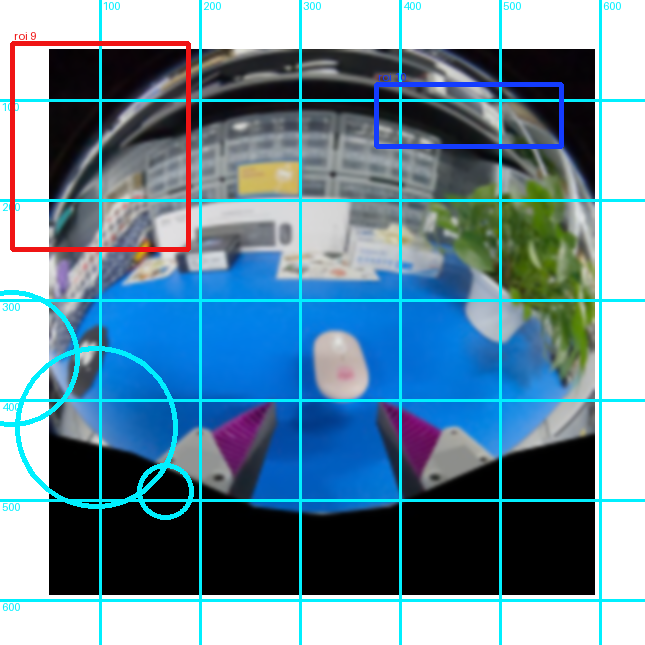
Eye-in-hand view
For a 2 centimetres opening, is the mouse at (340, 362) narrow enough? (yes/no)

No

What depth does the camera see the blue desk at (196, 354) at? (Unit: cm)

About 25.8 centimetres

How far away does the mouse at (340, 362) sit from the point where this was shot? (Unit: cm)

About 23.2 centimetres

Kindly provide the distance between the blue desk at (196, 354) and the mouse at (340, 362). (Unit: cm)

About 19.8 centimetres

